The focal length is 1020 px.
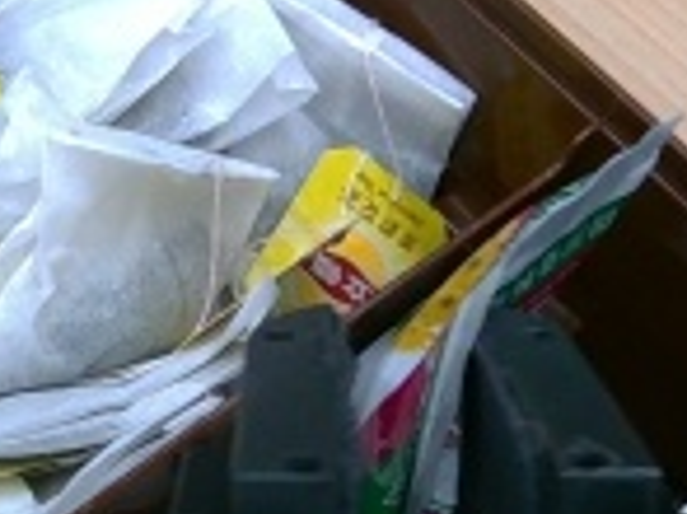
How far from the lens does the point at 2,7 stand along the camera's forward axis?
0.515 ft

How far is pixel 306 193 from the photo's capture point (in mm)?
162

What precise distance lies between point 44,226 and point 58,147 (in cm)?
1.1

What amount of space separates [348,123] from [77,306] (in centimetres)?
5.5

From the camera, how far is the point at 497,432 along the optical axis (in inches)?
3.35

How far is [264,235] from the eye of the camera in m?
0.156

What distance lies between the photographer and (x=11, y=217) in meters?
0.133

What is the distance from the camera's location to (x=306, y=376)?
0.296ft

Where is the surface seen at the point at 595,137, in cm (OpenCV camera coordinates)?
(3.6, -1.7, 14.9)

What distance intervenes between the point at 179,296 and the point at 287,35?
4.3cm

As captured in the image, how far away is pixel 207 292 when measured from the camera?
0.482 ft

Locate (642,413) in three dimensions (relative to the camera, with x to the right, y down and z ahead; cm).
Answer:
(5.0, 2.6, 17.1)

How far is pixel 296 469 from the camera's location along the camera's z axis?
0.249ft

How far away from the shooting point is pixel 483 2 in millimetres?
155

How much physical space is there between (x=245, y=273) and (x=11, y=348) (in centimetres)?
3.7

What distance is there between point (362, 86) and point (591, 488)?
103mm

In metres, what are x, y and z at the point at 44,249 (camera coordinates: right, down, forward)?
(-0.040, -0.001, 0.134)
